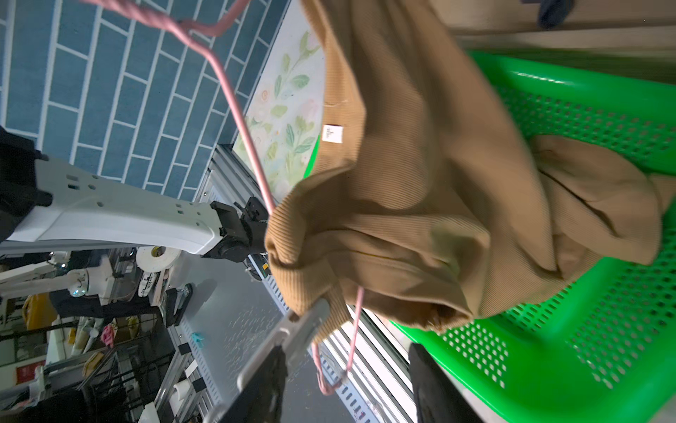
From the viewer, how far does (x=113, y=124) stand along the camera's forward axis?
47.2cm

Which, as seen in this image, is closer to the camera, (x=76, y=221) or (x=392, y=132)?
(x=392, y=132)

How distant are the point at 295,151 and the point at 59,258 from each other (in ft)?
3.265

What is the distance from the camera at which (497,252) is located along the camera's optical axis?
0.226 metres

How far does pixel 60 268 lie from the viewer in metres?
0.856

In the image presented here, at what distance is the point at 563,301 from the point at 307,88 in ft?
1.631

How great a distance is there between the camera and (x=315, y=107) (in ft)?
1.515

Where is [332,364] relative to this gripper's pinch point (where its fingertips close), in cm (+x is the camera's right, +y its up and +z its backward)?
(-1.6, -18.8, -32.5)

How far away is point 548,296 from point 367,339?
0.250 m

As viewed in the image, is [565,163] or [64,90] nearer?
[565,163]

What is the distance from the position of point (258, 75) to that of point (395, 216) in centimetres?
60.6

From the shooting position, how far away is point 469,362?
9.24 inches

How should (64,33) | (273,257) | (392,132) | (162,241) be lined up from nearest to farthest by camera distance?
(273,257), (392,132), (162,241), (64,33)

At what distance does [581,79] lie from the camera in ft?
0.656

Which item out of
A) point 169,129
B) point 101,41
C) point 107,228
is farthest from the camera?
point 169,129

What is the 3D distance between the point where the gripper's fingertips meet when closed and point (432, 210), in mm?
123

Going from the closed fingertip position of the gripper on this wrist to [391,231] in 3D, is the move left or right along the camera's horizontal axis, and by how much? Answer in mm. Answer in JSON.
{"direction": "right", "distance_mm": 34}

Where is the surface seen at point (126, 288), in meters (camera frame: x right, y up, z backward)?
(-0.932, -0.281, -1.031)

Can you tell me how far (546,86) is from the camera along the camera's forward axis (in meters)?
0.224

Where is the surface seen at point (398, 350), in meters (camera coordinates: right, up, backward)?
(0.087, -0.187, -0.365)

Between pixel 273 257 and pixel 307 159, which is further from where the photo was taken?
pixel 307 159

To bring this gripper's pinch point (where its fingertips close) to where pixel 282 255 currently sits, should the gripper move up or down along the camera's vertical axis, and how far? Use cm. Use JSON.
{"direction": "up", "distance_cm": 3.2}

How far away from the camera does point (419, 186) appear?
16.8 cm

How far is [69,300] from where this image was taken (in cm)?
110.3

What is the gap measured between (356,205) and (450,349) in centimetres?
17.9

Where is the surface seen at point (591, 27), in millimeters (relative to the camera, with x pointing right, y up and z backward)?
(262, 188, -250)

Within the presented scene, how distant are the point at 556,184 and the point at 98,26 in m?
0.677
